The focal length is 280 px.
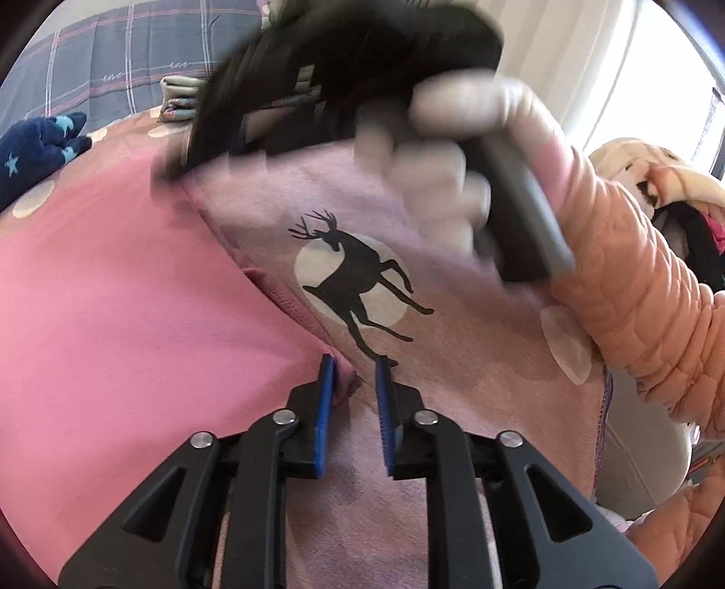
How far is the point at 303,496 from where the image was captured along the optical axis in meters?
0.080

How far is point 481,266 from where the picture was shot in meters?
0.198

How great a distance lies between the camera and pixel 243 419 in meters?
0.093

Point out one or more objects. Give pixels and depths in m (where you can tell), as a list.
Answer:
- pink garment (126, 289): 0.108 m
- mauve bedspread (452, 326): 0.155 m
- navy star-print garment (36, 154)
- plaid grey sheet (113, 67)

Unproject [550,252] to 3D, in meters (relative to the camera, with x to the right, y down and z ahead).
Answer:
(0.085, -0.019, 0.103)

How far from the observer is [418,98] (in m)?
0.093

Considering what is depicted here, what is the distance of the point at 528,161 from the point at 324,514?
0.558 feet

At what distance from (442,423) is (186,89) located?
38.7 centimetres

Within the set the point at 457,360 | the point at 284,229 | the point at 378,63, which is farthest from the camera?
the point at 284,229

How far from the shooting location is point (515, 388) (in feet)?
0.447

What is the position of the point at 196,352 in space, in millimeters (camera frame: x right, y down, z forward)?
(-69, 24, 102)

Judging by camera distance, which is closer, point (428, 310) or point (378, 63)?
point (378, 63)

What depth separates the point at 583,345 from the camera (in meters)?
0.180

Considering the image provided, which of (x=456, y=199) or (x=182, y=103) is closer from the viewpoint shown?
(x=456, y=199)

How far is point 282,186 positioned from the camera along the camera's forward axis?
196 millimetres

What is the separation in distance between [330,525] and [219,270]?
12.7 cm

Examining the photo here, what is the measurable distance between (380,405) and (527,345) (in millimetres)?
125

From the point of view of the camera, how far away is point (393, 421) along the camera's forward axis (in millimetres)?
78
